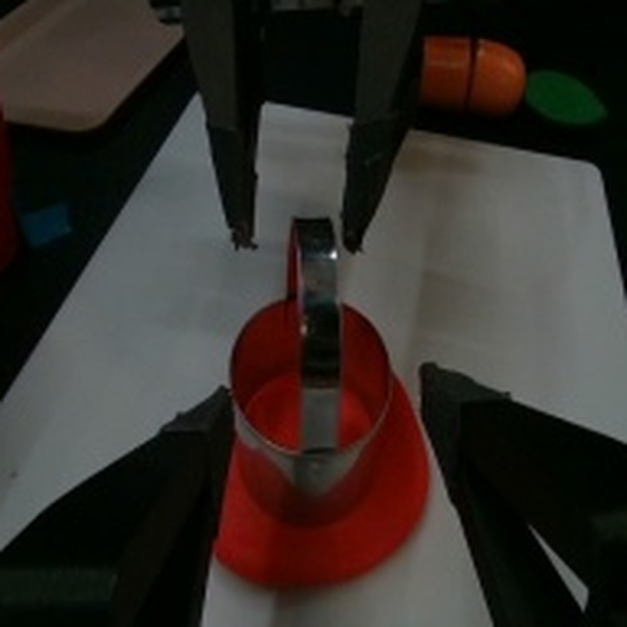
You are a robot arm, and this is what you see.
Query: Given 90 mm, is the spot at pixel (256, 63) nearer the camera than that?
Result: No
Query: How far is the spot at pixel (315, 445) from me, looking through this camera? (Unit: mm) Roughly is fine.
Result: 155 mm or so.
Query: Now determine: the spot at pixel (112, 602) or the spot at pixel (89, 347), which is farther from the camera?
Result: The spot at pixel (89, 347).
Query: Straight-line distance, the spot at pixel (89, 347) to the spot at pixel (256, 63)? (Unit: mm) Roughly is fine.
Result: Close to 119 mm.
